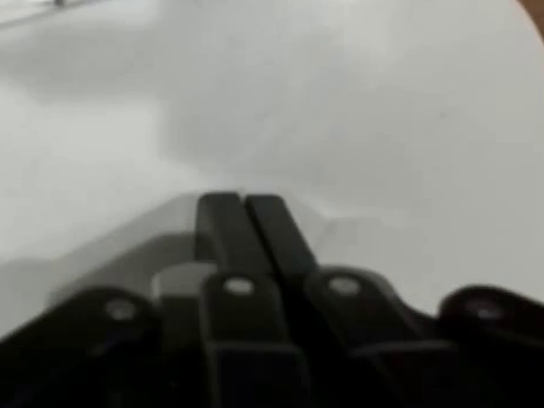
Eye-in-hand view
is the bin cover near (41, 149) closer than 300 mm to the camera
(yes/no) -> Yes
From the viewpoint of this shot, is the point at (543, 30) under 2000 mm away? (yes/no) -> Yes
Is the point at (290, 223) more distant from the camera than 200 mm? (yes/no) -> No
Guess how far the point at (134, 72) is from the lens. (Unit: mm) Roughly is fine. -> 164
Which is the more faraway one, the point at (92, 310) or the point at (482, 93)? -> point at (482, 93)
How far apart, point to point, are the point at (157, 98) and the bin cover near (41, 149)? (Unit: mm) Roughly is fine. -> 25
